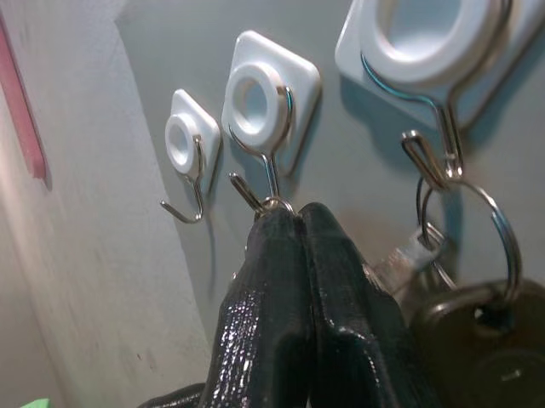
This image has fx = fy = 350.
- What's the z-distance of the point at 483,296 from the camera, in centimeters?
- 7 centimeters
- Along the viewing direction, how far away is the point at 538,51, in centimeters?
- 7 centimeters
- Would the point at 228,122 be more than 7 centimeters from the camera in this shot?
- yes
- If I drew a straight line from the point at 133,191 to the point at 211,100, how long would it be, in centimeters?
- 14 centimeters
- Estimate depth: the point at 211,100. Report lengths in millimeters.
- 160 millimeters
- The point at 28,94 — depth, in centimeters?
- 56 centimeters
